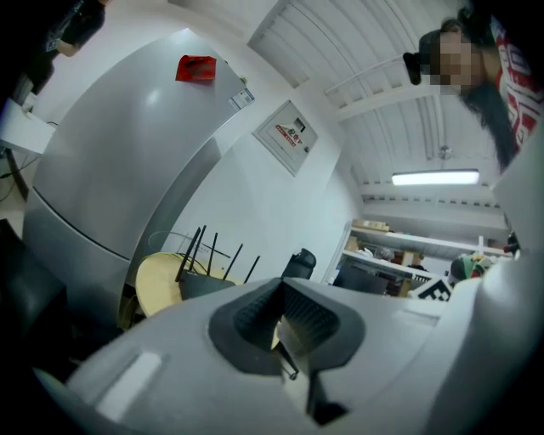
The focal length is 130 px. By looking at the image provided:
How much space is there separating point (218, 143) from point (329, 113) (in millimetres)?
1182

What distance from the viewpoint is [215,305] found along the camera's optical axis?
0.198 feet

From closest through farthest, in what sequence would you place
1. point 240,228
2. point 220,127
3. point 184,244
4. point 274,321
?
1. point 274,321
2. point 220,127
3. point 184,244
4. point 240,228

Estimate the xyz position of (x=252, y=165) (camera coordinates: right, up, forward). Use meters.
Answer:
(-0.139, 0.306, 0.738)

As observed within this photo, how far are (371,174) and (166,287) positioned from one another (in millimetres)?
2525

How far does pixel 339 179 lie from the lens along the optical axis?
1602 millimetres

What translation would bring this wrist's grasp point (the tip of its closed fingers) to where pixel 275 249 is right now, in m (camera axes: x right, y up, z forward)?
(-0.002, -0.190, 0.790)

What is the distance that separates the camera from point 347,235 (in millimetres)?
1699

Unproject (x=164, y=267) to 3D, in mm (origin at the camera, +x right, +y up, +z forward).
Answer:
(-380, -178, 341)

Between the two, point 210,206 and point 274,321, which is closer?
point 274,321

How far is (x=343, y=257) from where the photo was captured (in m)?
1.681

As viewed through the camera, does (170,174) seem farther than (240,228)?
No

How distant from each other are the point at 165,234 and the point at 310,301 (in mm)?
761

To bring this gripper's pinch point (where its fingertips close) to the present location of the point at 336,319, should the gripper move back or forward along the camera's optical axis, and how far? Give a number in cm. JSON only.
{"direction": "back", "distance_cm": 6.1}

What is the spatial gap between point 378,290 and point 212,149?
73.34 inches

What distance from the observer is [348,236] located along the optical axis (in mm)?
1687

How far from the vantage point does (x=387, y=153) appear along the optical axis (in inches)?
50.13

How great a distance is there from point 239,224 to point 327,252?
134.3cm

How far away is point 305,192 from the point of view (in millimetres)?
992

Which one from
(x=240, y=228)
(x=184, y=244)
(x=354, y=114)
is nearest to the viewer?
(x=184, y=244)

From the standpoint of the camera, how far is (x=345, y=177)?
1691mm

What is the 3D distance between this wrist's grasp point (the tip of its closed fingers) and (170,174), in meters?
0.421

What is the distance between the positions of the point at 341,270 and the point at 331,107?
1.862m

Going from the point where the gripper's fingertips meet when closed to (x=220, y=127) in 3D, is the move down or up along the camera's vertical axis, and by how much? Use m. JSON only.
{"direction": "up", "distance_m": 0.362}

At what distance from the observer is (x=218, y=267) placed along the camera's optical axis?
0.676 m

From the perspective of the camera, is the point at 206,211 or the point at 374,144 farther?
the point at 374,144

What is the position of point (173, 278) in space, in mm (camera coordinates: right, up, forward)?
(-329, -204, 328)
